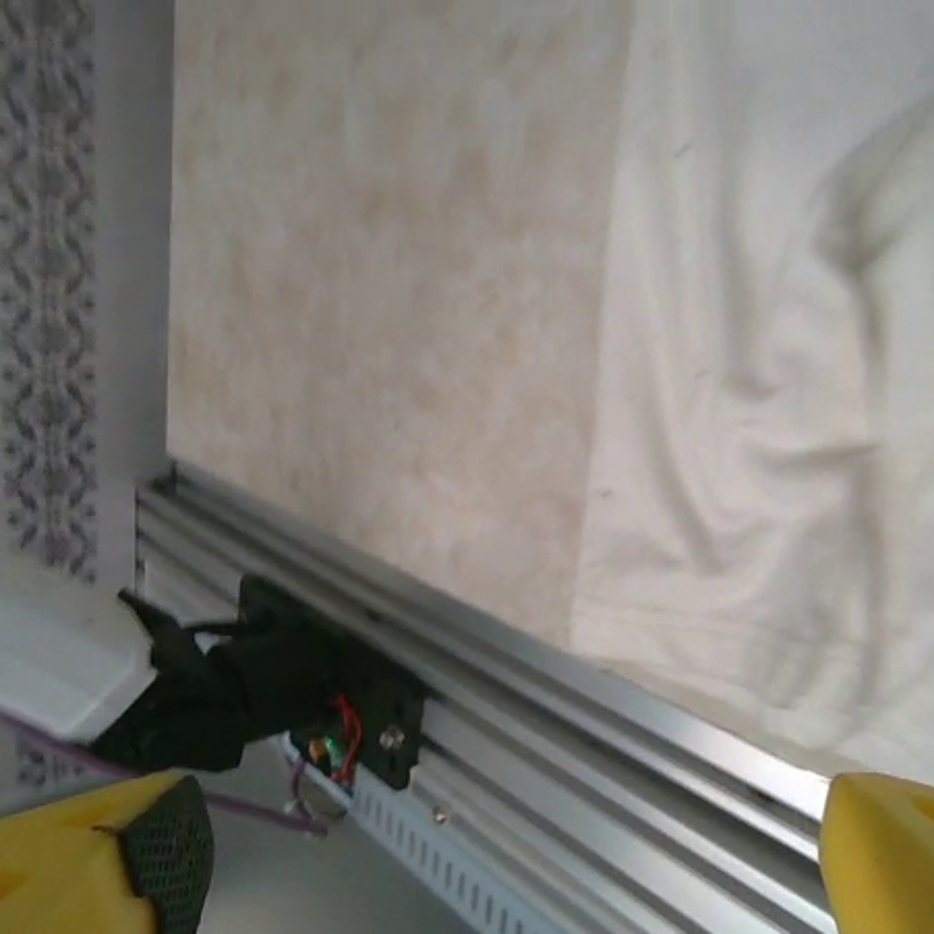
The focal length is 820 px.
What's the sideways correction so the jaws line up with the rail located at (676,725)? Answer in inches. Round it.
Answer:
3 inches to the right
What's the along-axis gap between the gripper tips and the rail located at (676,725)? Answer in inches. Round it.
Answer:
About 7 inches
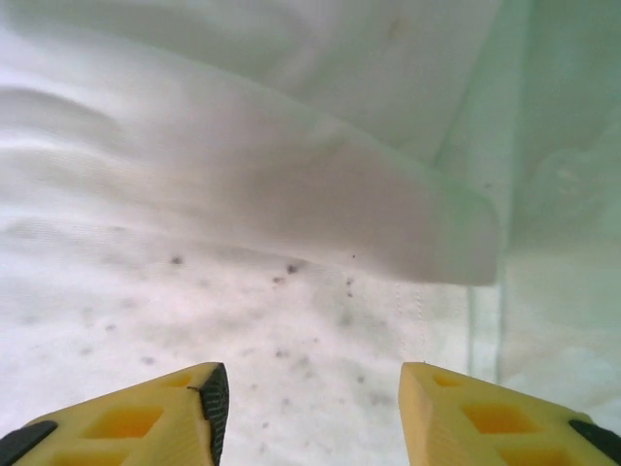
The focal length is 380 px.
What's the along-axis gap between the gripper tips and the speckled white shirt located at (243,175)? Answer in inches. Round it.
Answer:
About 1 inch
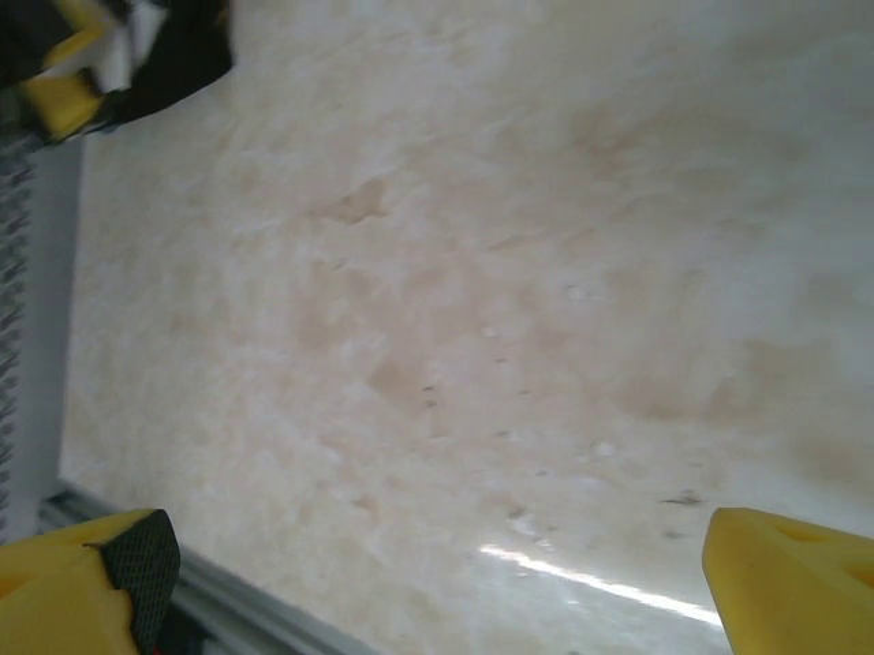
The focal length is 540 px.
What's the along-axis gap between the gripper tips and the metal rail located at (234,606)? Answer in inches. Round it.
Answer:
About 8 inches
